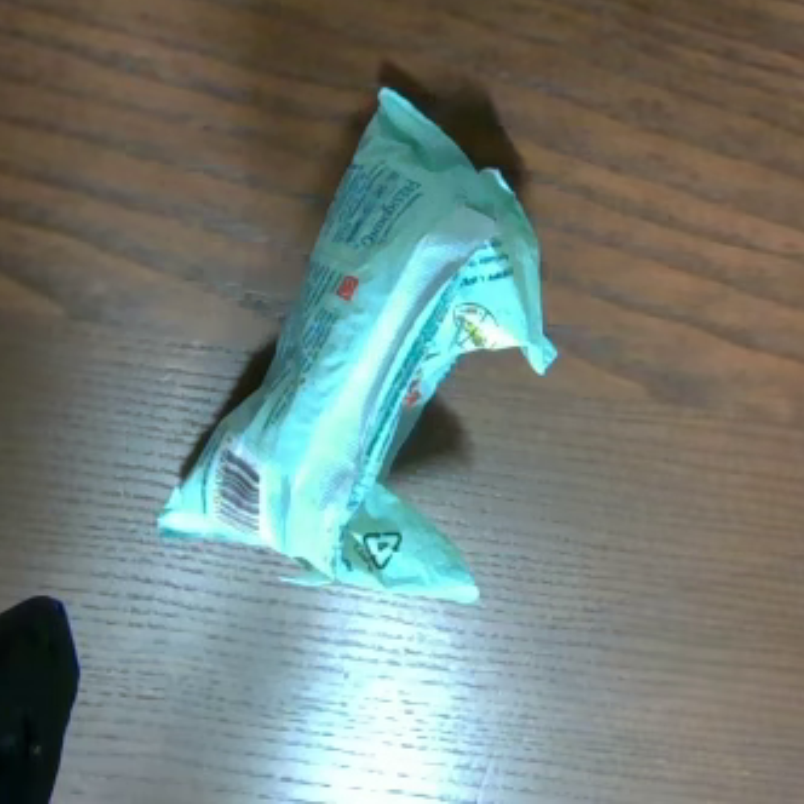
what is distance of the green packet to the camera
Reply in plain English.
Around 16.7 cm.

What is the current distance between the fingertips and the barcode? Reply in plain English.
Something like 10.0 cm.

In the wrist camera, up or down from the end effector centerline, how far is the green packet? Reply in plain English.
Estimate: 1.7 cm up.

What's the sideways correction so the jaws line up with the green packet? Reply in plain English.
That's 0.4 cm left.

